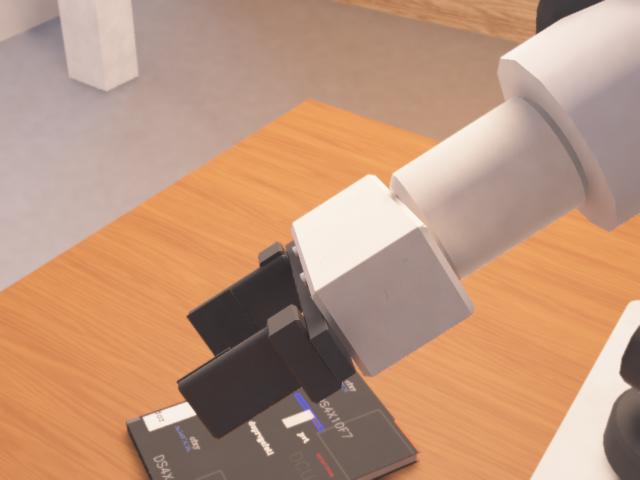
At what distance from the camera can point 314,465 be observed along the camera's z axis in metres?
0.673

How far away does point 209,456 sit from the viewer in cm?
67.7

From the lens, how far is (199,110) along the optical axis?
2.737m

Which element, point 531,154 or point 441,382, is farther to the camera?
point 441,382

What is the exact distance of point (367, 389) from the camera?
741 mm

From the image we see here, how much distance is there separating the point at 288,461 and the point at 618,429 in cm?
26.1

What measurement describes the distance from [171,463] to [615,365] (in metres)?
0.409

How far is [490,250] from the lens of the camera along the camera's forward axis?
10.77 inches

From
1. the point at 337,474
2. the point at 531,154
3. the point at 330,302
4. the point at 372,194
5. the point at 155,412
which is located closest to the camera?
the point at 330,302

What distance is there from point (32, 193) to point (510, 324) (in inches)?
69.77

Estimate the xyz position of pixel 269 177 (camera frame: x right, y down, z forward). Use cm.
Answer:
(-6.1, -7.5, 104.4)

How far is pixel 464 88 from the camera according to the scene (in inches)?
115.28

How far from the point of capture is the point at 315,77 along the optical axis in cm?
296.3

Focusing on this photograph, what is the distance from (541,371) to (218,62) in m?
2.440

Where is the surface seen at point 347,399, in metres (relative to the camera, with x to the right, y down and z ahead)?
(0.023, 0.135, 0.731)

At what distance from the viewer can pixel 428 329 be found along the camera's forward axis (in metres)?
0.248

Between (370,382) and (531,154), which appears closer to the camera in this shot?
(531,154)

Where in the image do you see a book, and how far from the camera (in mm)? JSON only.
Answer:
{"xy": [279, 441], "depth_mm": 691}
